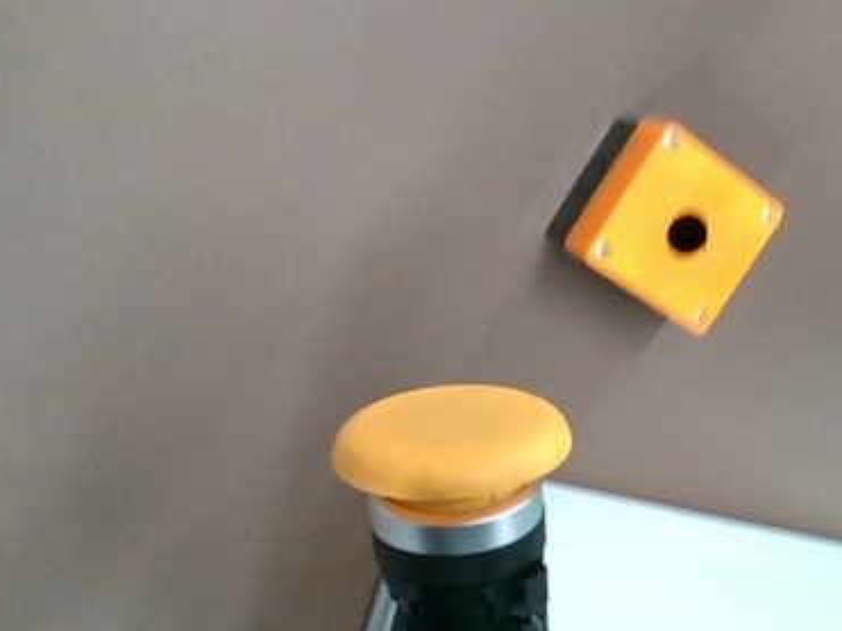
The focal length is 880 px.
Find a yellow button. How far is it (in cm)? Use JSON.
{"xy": [439, 448], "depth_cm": 14.1}
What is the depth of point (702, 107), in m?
0.46
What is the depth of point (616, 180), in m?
0.42
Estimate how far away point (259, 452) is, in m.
0.47
